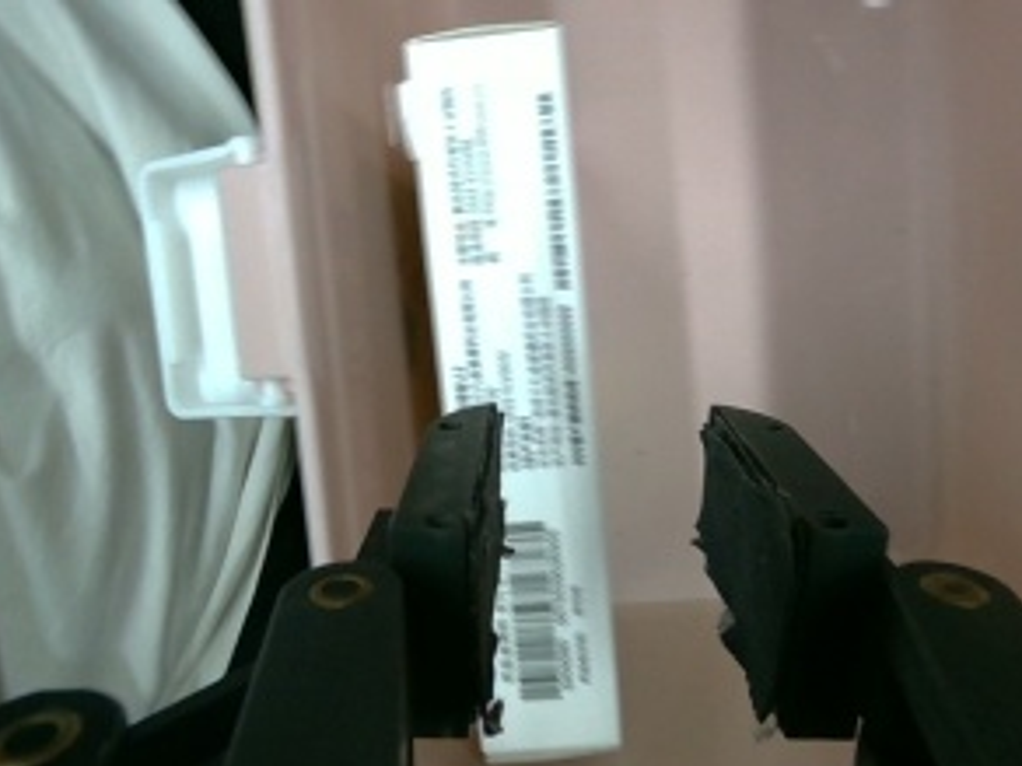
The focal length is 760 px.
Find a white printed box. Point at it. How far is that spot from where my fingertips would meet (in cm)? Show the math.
Where the fingertips would meet: pixel (597, 477), depth ≈ 11.2 cm
White printed box: pixel (509, 330), depth ≈ 14.3 cm
Forward = object depth - fingertip depth = 14.3 - 11.2 = 3.1 cm
Right of the fingertips ≈ -1.4 cm
Down from the fingertips ≈ -2.5 cm
Distance = sqrt(forward^2 + right^2 + down^2) = sqrt(3.1^2 + (-1.4)^2 + (-2.5)^2) = 4.2 cm
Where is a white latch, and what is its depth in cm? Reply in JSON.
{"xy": [204, 278], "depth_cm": 13.7}
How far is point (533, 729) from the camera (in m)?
0.154
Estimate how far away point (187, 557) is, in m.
0.286
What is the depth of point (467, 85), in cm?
13.6
